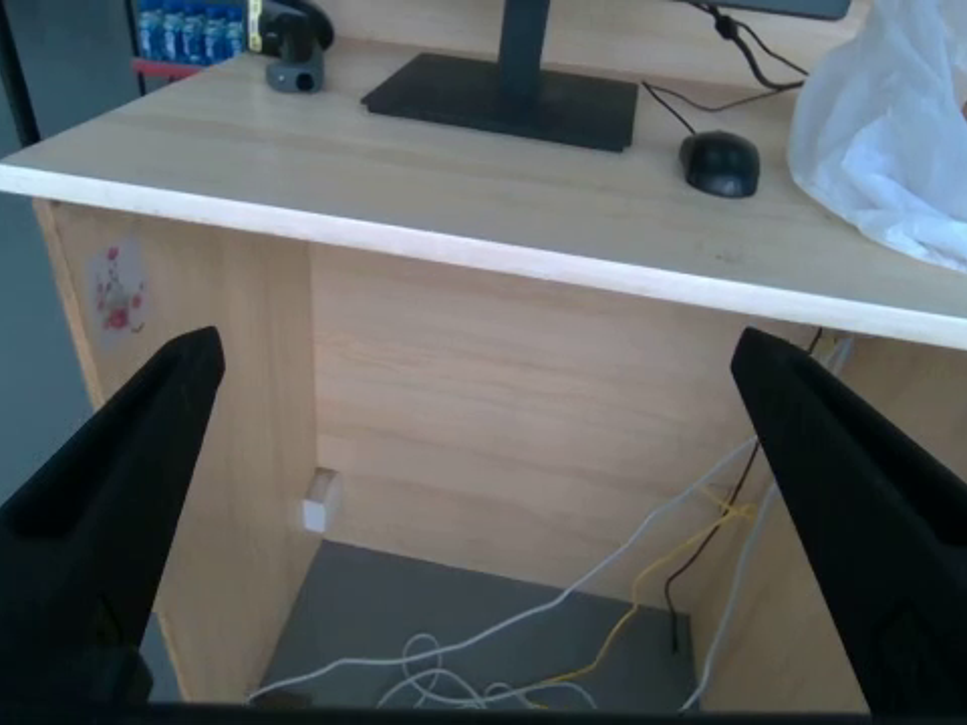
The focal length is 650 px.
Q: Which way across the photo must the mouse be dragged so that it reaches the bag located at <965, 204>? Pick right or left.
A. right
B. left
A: A
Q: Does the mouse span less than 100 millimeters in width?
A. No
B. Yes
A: B
